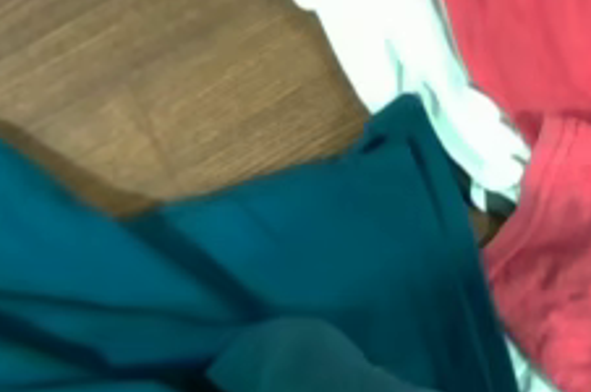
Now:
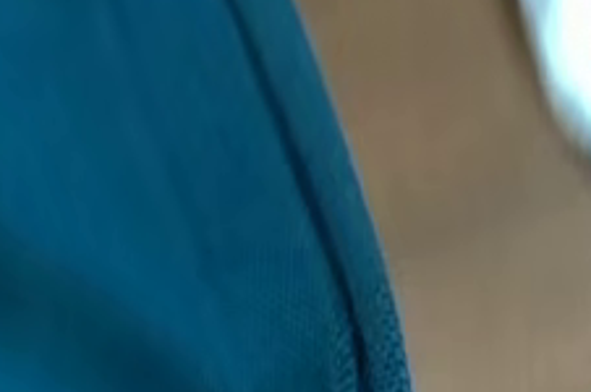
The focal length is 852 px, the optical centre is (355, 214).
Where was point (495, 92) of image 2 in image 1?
[344, 142]
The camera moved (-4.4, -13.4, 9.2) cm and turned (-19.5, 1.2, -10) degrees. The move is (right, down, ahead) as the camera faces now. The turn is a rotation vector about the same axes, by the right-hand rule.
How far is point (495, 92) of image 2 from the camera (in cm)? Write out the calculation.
Same point in image 1: (344, 142)
Lens distortion: small
Corrected for the turn = (344, 142) rotated by (19.5, -1.2, 10) degrees = (365, -172)
Disparity in y = -172 - 92 = -264 px
Pixels from centre = -172 - 214 = -386 px
Depth = (focal length * move down - pixels from centre * move ahead) / disparity = (852 * (-13.4) - (-386) * 9.2) / (-264) = (-11416.8 - (-3551.2)) / (-264) = -7865.6 / (-264) = 29.8 cm
